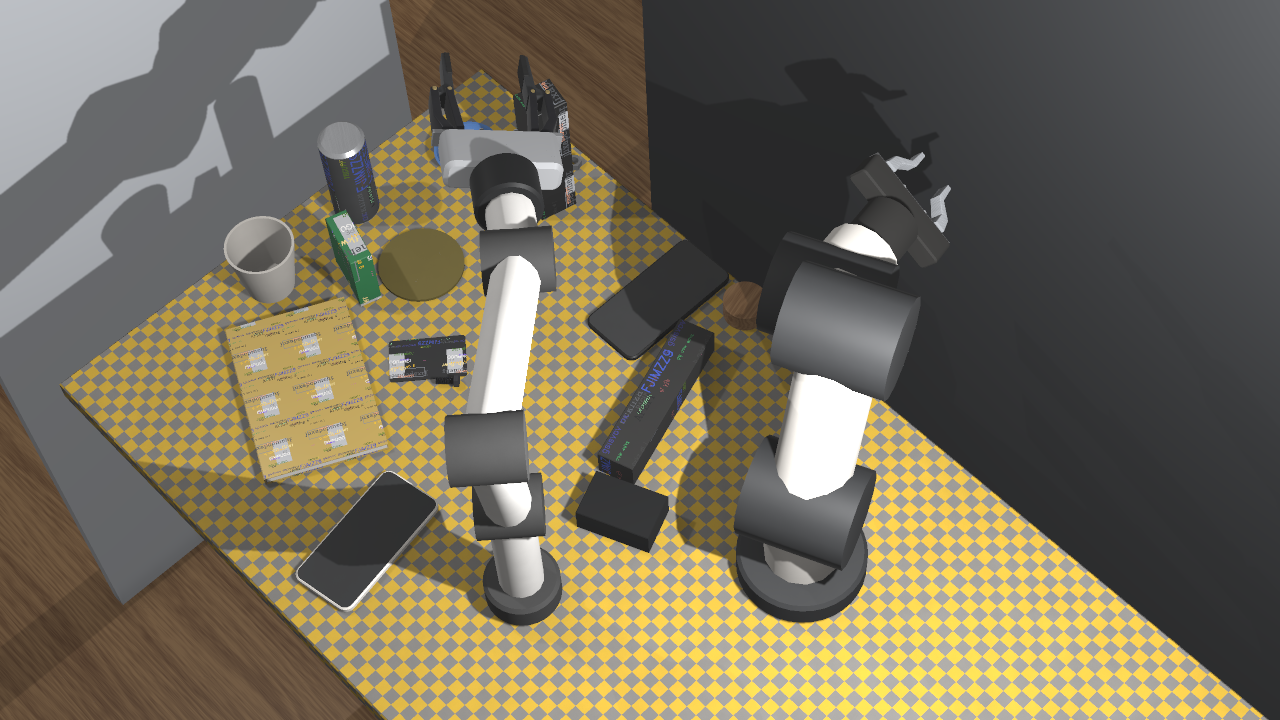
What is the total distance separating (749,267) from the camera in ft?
10.280

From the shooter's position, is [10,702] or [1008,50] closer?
[1008,50]

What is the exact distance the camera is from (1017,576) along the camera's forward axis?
2.295 m

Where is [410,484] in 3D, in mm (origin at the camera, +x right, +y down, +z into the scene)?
(-246, 133, 2365)

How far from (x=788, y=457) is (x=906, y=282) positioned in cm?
73.0

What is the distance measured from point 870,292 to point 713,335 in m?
0.403

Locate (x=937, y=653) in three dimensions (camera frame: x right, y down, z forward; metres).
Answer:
(0.304, 0.299, 2.252)

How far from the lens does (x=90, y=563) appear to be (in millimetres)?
3287

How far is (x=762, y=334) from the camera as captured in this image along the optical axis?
246.0 centimetres

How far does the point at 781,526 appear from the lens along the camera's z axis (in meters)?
2.151

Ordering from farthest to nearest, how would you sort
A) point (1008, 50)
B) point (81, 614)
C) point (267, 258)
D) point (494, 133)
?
point (81, 614), point (267, 258), point (1008, 50), point (494, 133)

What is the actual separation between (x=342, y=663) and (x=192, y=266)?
0.769 metres

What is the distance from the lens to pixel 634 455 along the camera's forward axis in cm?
234.2

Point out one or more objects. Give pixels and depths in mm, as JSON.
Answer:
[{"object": "cylinder", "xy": [741, 305], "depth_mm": 2451}, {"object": "phone", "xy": [658, 300], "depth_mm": 2479}]

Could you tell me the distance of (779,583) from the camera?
2.260 metres

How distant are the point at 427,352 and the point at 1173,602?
1029 mm

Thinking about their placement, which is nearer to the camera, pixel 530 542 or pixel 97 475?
pixel 530 542

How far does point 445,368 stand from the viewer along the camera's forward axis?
2449 millimetres
